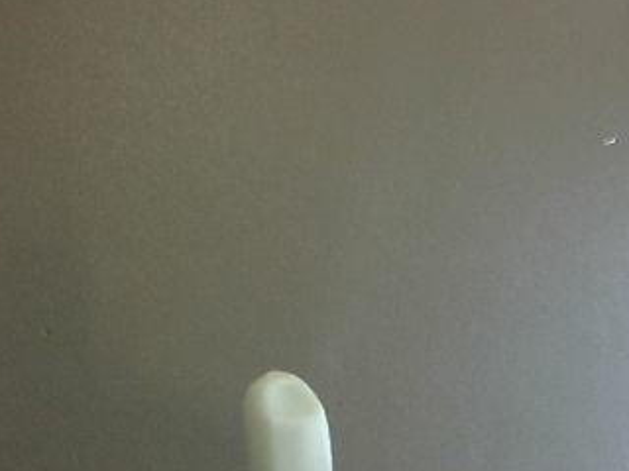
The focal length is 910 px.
- For the spot at pixel <195, 393> and the spot at pixel <462, 226>, which is farther from the camera?
- The spot at pixel <462, 226>
